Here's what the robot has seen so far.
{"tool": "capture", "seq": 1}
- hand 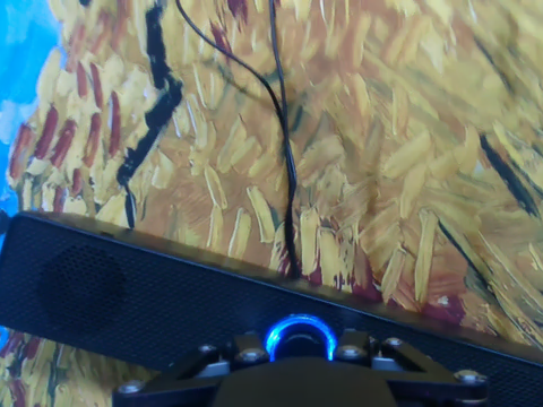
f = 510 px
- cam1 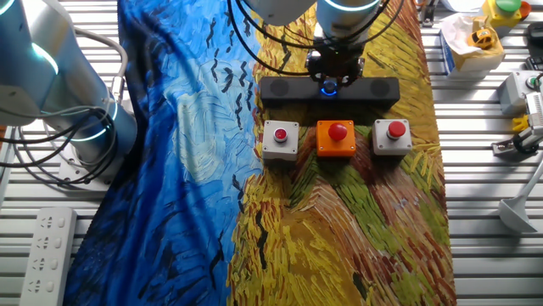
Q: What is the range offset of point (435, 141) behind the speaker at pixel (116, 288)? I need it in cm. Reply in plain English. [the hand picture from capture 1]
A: 5.7 centimeters behind.
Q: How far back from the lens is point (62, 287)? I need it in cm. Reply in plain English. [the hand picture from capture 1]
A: Roughly 25.6 centimeters from the viewpoint.
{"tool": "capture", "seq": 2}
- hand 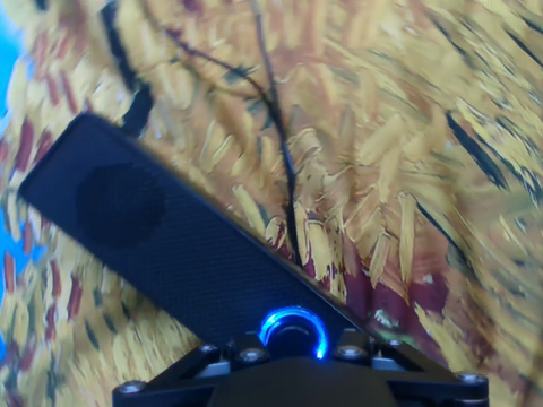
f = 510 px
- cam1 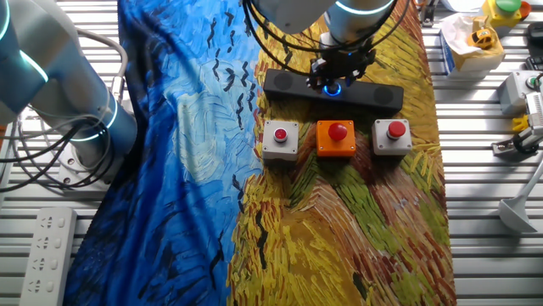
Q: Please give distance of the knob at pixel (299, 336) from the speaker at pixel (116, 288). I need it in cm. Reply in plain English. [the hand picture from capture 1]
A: My estimate is 9.5 centimeters.
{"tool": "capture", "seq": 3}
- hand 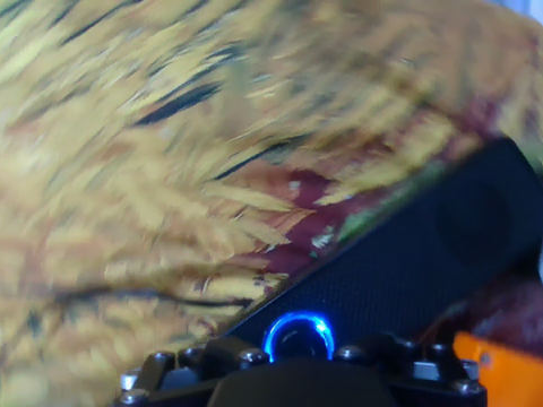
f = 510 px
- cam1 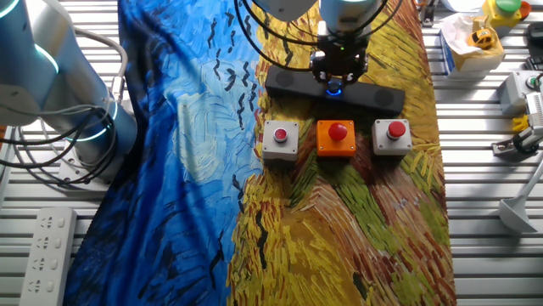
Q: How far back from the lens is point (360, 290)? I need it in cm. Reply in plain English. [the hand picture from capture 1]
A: About 31.1 centimeters from the camera.
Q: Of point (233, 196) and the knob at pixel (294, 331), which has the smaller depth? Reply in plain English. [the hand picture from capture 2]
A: Closer: the knob at pixel (294, 331)
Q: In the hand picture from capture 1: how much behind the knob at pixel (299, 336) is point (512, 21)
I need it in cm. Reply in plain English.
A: by 9.2 centimeters
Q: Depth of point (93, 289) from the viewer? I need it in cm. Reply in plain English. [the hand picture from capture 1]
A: 25.5 centimeters.
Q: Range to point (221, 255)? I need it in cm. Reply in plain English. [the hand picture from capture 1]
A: Roughly 30.7 centimeters from the viewpoint.
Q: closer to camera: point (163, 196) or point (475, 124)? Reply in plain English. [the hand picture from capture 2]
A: Point (163, 196) is nearer the lens.
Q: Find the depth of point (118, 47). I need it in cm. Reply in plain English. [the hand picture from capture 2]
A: 32.0 centimeters.
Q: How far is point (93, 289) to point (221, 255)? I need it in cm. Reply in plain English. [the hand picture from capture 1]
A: I get 7.7 centimeters.
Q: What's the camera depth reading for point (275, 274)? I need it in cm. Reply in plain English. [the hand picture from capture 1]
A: It's 29.1 centimeters away.
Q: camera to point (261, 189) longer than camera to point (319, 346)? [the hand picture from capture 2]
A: Yes
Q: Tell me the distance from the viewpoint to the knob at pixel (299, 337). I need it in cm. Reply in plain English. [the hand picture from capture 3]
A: The depth is 26.3 centimeters.
